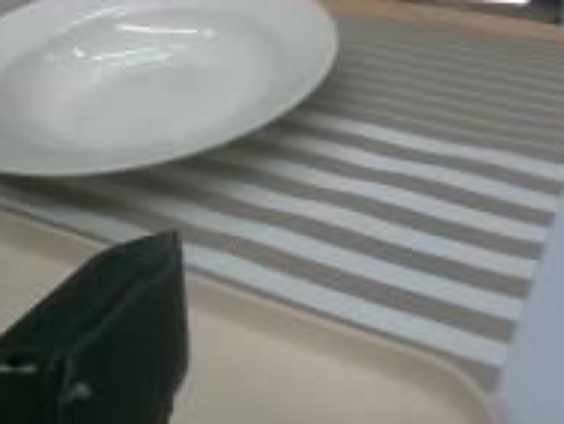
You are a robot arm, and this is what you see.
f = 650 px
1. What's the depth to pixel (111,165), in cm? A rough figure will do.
28
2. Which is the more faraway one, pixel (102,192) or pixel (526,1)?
pixel (526,1)
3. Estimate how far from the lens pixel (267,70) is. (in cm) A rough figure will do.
37
